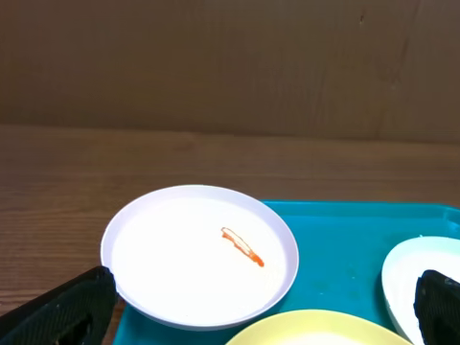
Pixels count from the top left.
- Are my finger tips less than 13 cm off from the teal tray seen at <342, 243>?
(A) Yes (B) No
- B
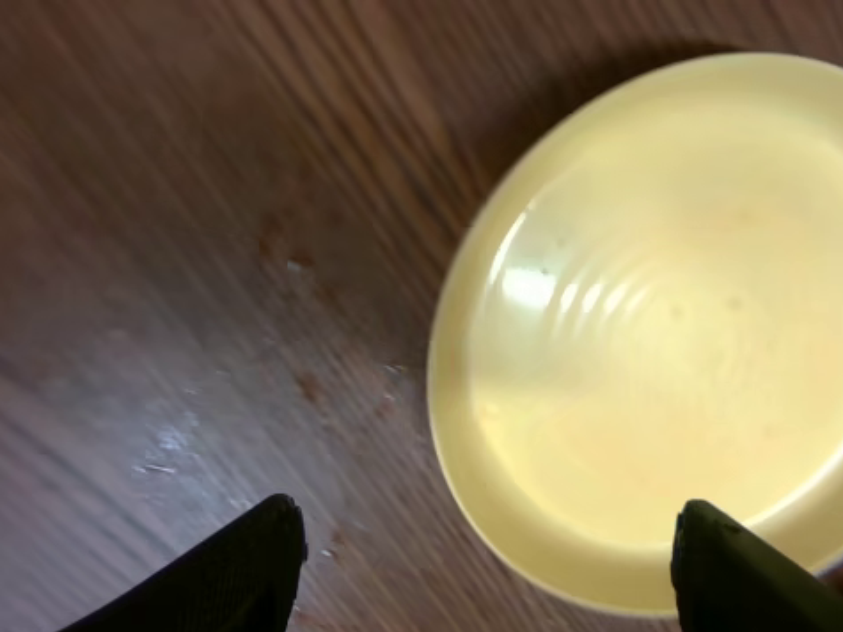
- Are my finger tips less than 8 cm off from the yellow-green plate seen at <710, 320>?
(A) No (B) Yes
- A
